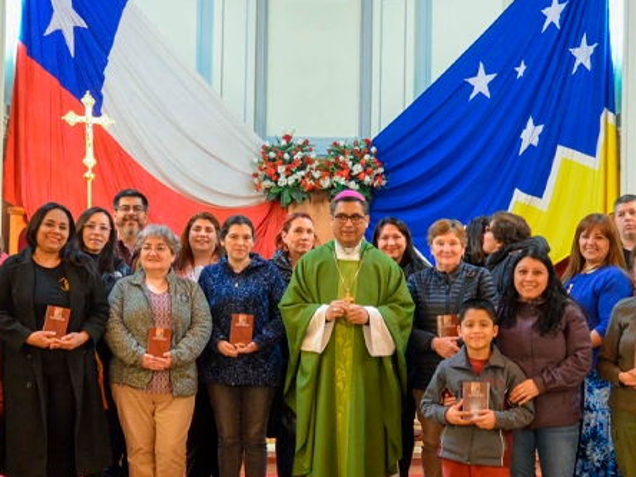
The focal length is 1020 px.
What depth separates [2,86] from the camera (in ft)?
29.6

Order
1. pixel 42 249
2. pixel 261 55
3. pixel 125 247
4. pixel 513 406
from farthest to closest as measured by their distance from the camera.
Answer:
pixel 261 55 > pixel 125 247 > pixel 42 249 > pixel 513 406

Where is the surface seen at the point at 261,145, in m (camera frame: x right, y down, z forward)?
(-0.58, -0.95, 10.51)

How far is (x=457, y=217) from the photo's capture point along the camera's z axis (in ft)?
33.2

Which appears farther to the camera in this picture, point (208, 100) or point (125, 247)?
point (208, 100)

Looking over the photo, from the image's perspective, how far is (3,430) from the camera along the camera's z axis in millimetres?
4689

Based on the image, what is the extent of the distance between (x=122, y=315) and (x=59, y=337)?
0.33 metres

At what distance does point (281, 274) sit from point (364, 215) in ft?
2.07

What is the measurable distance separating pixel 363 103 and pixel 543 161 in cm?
350

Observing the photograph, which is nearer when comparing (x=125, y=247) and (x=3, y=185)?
(x=125, y=247)

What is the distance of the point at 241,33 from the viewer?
12.4 metres

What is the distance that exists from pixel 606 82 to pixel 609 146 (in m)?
0.60

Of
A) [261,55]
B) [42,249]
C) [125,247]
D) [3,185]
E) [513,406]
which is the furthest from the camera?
[261,55]

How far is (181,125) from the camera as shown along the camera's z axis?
10.1 m

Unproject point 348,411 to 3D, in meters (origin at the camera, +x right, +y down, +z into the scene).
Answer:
(0.15, 0.82, 4.86)

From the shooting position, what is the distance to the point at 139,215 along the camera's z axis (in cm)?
571

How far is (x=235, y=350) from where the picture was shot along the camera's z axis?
192 inches

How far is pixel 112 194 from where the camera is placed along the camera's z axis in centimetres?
961

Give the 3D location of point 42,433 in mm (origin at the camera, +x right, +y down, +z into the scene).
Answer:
(-1241, 877, 4624)

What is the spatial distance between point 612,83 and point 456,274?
202 inches

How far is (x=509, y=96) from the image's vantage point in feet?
31.9

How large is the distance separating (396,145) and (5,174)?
3874 millimetres

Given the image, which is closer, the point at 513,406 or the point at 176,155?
the point at 513,406
